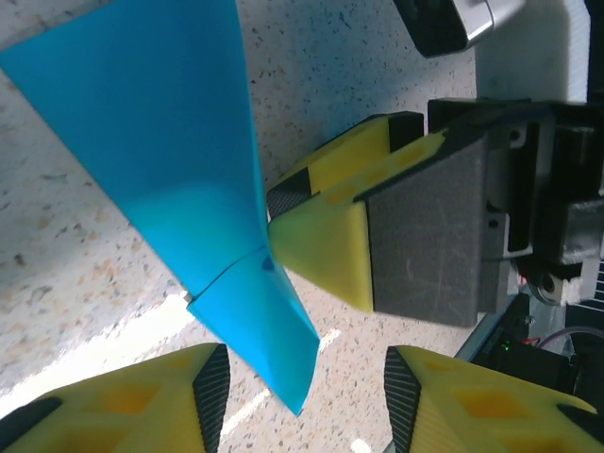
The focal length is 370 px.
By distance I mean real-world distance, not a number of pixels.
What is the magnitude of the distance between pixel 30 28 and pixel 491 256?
149 mm

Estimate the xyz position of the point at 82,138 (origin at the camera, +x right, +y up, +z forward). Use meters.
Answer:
(-0.069, 0.028, 0.114)

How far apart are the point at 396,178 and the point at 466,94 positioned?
23.5 centimetres

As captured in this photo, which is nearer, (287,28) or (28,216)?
(28,216)

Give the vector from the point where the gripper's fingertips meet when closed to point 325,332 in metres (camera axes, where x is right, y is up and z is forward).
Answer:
(0.012, -0.026, 0.116)

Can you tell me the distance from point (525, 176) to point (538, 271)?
3.6 cm

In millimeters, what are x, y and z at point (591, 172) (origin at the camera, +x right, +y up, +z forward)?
(79, 15, 99)

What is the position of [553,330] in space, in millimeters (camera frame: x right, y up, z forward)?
(419, -175, 605)

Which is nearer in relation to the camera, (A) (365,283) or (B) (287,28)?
(A) (365,283)

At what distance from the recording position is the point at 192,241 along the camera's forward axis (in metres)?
0.143

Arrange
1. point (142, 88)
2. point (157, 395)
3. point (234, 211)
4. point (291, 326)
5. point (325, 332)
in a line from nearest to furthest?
1. point (157, 395)
2. point (142, 88)
3. point (234, 211)
4. point (291, 326)
5. point (325, 332)

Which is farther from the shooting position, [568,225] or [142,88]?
[142,88]

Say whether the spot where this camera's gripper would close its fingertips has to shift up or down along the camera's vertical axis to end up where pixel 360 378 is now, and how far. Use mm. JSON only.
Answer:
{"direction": "down", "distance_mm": 66}

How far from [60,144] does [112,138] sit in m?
0.015

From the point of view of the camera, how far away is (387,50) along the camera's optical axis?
212 mm

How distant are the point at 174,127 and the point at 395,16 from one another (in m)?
0.157

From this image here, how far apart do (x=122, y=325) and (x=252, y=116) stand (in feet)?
0.312

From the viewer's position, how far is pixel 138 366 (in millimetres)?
75

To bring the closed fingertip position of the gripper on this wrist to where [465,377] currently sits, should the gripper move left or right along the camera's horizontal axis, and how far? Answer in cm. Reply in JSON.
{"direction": "right", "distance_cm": 3.0}

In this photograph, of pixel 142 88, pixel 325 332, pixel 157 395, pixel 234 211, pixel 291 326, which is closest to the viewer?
pixel 157 395

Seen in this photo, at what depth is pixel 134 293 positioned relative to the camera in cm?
13.2

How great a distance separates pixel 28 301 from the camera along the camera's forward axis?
0.111 m

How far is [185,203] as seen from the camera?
0.139m

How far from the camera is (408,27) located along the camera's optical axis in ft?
0.474

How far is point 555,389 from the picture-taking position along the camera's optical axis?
339 mm

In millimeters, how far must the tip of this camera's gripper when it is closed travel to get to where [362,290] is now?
27

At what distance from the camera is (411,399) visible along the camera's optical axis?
0.071 meters
